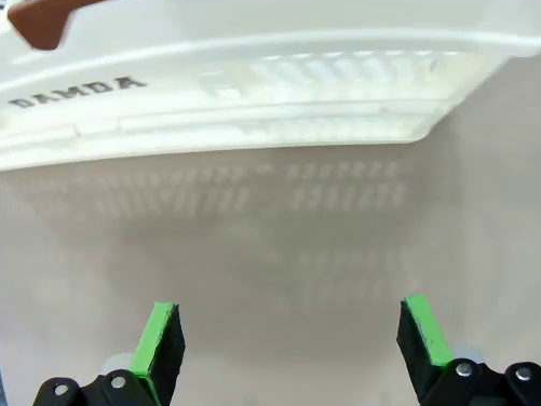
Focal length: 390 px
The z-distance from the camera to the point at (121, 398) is 8.7 cm.
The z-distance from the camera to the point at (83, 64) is 11.2 cm.
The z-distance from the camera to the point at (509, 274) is 24.2 cm.
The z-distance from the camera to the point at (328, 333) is 25.7 cm.
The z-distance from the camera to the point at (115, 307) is 27.9 cm.
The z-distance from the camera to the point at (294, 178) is 26.7 cm.
